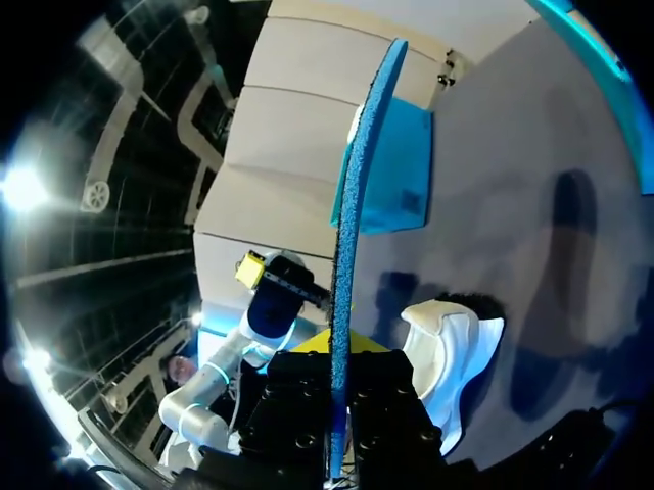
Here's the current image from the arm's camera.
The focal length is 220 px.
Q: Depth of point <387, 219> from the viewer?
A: 44.9 centimetres
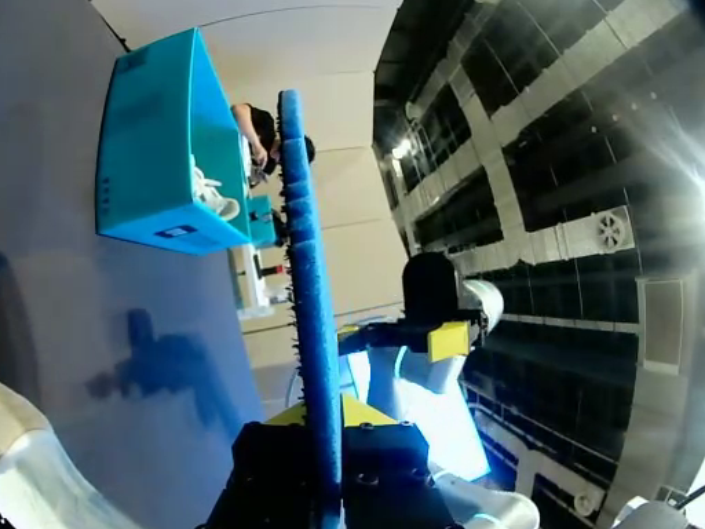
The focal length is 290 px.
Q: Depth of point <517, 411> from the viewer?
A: 458.8 centimetres
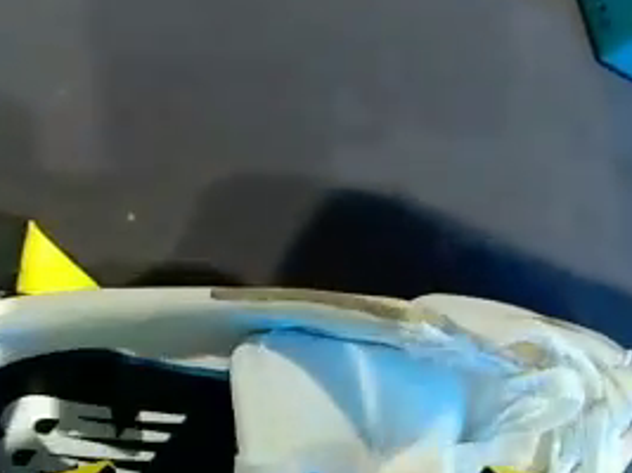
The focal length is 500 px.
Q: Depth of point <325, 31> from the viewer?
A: 22.8 centimetres
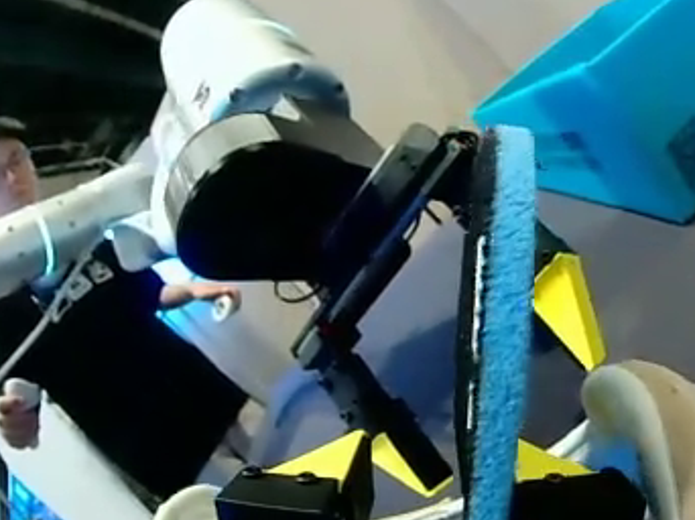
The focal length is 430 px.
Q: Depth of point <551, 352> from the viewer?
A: 27.9 centimetres
